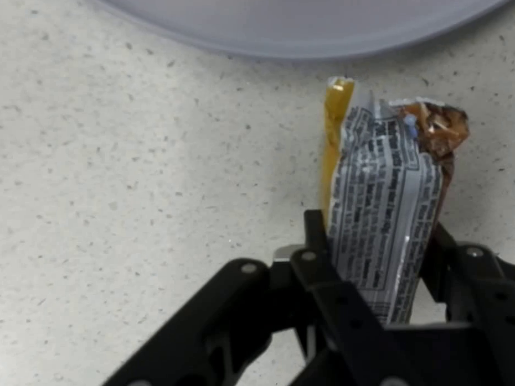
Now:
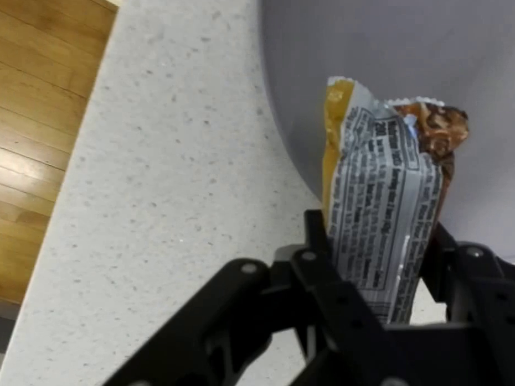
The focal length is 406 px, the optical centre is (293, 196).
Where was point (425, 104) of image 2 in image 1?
moved
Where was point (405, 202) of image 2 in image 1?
moved
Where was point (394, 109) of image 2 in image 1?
moved
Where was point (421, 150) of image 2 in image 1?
moved
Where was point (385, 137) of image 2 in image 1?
moved
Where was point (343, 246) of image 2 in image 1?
moved
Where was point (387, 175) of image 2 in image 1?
moved
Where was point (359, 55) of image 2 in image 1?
out of view
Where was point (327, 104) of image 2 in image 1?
moved
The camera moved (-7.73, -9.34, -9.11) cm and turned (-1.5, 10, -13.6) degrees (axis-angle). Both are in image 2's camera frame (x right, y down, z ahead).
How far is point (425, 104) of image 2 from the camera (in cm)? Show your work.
Same point in image 1: it moved, so can't triangulate
Depth ≈ 13.3 cm
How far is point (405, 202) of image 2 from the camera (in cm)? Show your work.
Same point in image 1: it moved, so can't triangulate
Depth ≈ 12.9 cm
